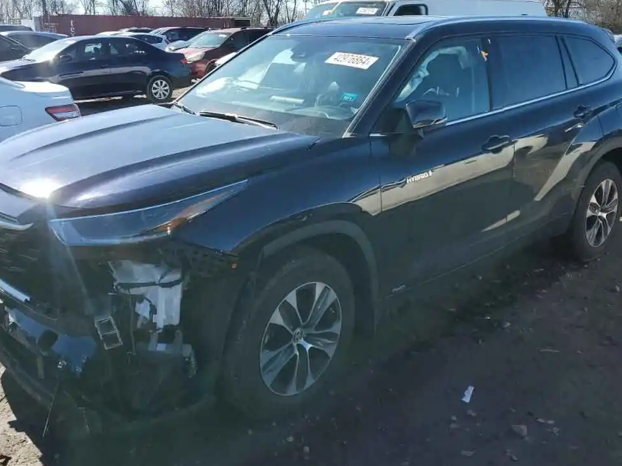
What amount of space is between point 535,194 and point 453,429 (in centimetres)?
185

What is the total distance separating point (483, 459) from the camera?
289cm

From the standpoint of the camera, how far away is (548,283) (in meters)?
4.69

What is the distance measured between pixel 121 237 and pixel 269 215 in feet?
2.08

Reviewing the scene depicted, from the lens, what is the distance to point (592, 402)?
3.29 m

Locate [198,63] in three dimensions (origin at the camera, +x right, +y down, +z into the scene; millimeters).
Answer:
(-3194, -4832, 17329)

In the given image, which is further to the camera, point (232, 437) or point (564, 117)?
point (564, 117)

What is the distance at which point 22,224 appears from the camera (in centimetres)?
254

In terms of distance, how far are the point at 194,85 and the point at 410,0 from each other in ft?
20.4

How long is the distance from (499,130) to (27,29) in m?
28.8

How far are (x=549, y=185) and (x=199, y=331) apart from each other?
290 centimetres

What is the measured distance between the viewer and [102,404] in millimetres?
2408

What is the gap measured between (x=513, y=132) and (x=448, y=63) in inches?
25.5

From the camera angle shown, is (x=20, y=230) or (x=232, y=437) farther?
(x=232, y=437)

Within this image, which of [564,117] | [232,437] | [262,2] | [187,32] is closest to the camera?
[232,437]

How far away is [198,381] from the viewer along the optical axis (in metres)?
2.55

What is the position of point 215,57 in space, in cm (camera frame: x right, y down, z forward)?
(-278, -513, 1772)

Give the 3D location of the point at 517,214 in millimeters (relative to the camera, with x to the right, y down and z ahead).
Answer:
(1381, -127, 4091)

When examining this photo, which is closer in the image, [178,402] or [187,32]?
[178,402]

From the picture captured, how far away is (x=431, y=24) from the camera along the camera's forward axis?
368 centimetres

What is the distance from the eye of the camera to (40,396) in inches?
99.5

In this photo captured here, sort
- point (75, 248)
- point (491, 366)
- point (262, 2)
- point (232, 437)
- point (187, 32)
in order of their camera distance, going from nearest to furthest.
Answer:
point (75, 248)
point (232, 437)
point (491, 366)
point (187, 32)
point (262, 2)

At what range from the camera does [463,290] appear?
4560 mm
